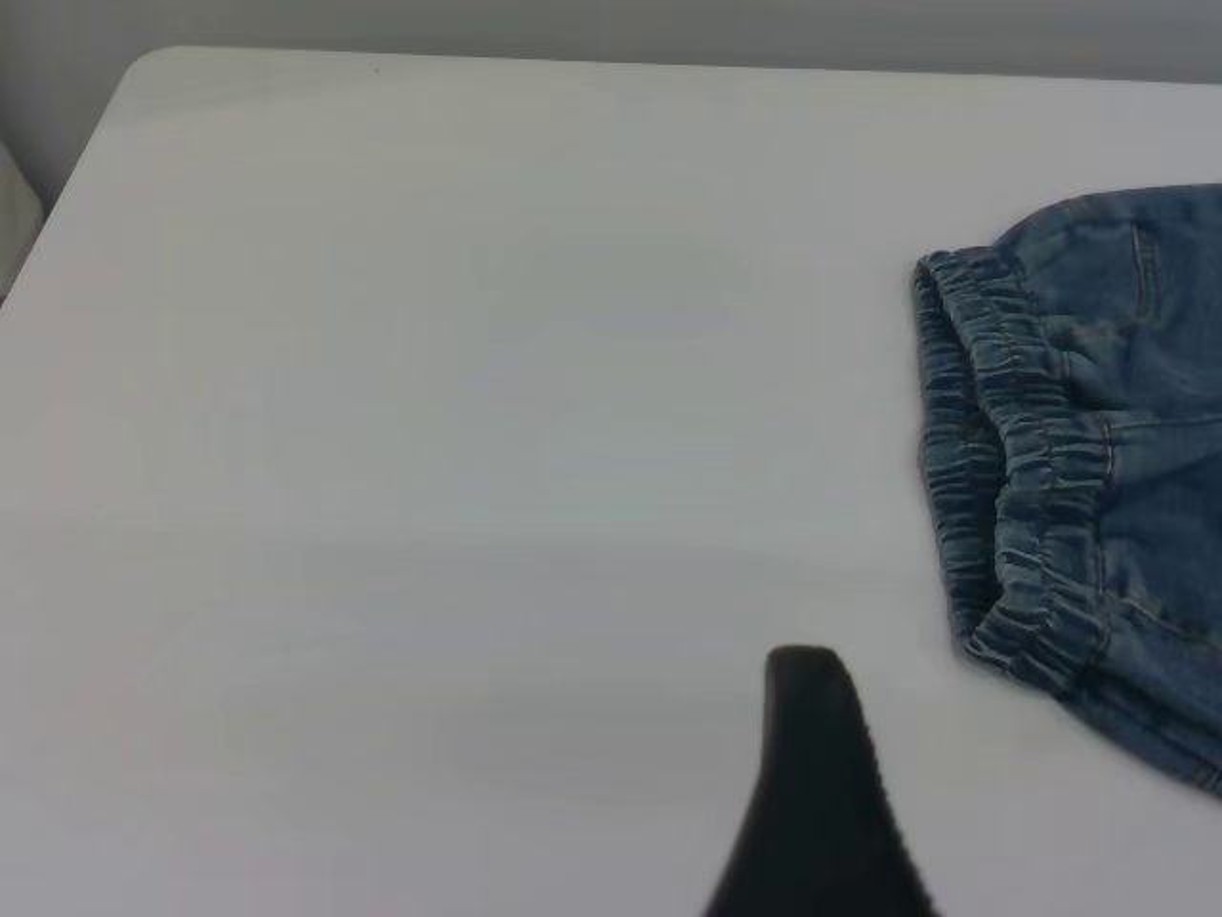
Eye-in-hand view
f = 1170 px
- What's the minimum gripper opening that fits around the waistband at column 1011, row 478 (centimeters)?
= 7.7
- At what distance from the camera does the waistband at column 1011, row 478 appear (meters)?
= 0.513
